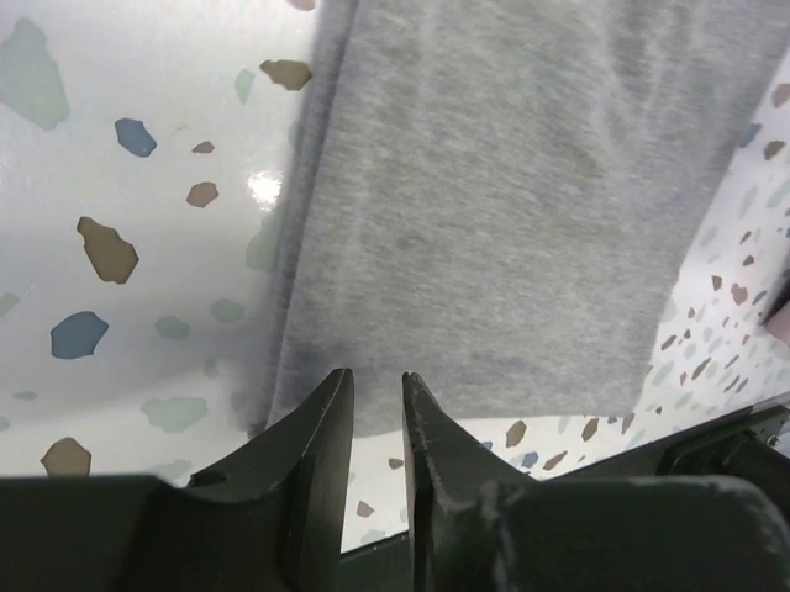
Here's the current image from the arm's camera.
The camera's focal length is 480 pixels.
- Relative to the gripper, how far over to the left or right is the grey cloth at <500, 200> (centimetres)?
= 4.3 right
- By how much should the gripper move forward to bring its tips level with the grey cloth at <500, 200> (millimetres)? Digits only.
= 60
